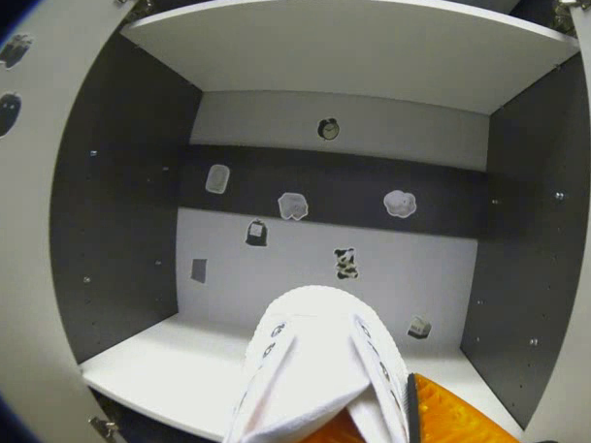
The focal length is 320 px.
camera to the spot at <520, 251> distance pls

The spot at <520, 251> sits about 26 cm away.

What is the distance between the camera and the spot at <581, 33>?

I'd estimate 13 cm.

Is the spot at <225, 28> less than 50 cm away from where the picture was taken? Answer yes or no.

yes

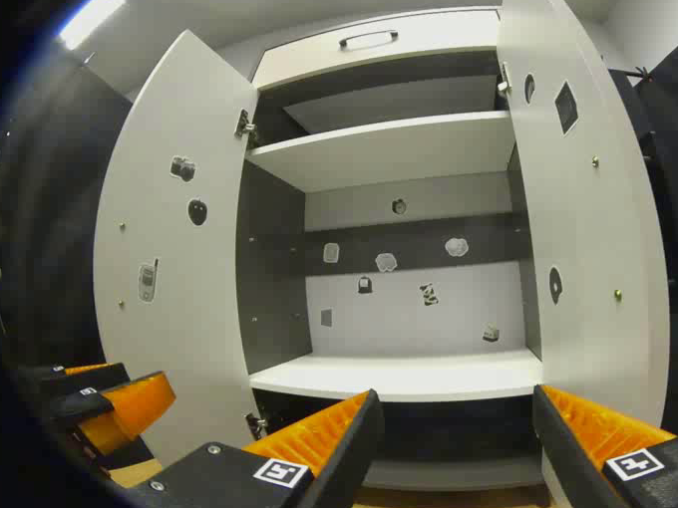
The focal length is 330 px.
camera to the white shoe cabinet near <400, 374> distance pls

The white shoe cabinet near <400, 374> sits about 51 cm away.

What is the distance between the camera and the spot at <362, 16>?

I'd estimate 151 cm.

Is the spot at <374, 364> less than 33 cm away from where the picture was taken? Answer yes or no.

no

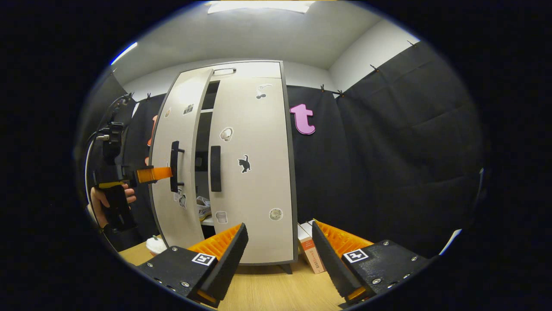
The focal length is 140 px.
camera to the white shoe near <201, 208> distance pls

The white shoe near <201, 208> sits about 43 cm away.

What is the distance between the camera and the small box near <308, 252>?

I'd estimate 40 cm.

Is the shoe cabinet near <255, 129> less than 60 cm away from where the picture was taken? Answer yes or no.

yes

